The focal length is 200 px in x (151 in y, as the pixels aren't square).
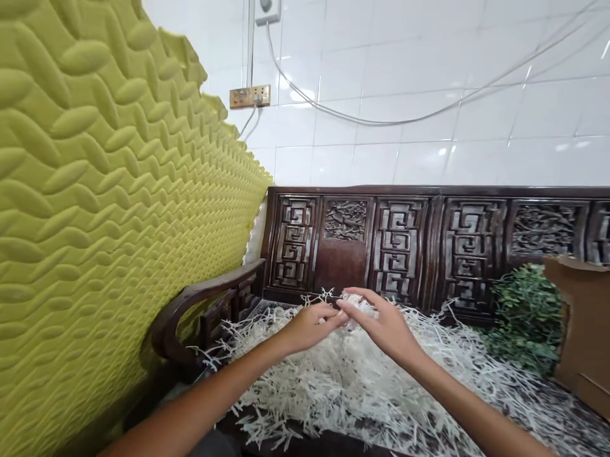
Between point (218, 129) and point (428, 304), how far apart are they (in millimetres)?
913

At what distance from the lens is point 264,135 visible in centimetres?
80.7

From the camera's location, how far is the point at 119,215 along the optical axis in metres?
0.14

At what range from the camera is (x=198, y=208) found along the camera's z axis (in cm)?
30.6

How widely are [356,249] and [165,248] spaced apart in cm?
66.1

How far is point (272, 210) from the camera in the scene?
2.715ft

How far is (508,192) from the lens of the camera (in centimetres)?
74.4

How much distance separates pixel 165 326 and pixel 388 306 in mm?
375

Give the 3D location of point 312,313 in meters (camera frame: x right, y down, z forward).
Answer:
(0.011, 0.195, 0.344)

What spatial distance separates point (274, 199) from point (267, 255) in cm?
31.2

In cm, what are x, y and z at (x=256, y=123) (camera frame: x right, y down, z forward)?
(-20.2, -57.1, 80.0)

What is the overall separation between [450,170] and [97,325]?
1.01 m

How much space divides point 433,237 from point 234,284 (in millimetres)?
715

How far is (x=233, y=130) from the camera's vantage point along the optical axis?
301 mm

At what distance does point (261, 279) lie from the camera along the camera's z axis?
31.44 inches

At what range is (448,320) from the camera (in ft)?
2.43

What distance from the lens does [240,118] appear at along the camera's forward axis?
79.8 centimetres

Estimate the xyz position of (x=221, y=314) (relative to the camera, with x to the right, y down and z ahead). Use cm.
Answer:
(-23.7, 32.4, 53.2)
